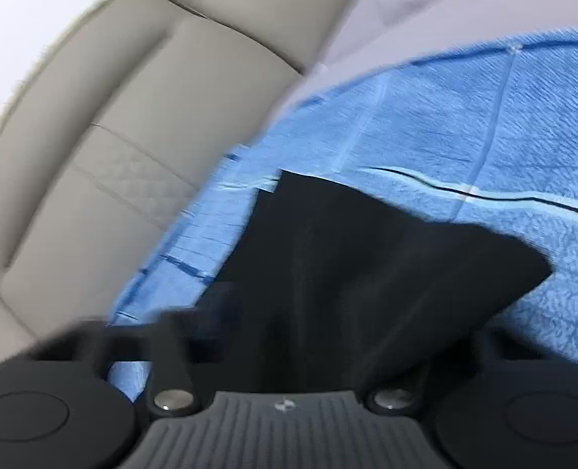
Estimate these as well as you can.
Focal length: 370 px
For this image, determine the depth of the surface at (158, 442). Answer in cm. About 4.8 cm.
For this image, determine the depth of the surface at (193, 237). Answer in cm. About 38.8 cm.
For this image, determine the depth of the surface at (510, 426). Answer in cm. About 4.7 cm.
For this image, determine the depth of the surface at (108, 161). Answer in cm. About 52.1 cm.
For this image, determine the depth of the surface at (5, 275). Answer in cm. About 51.8 cm.
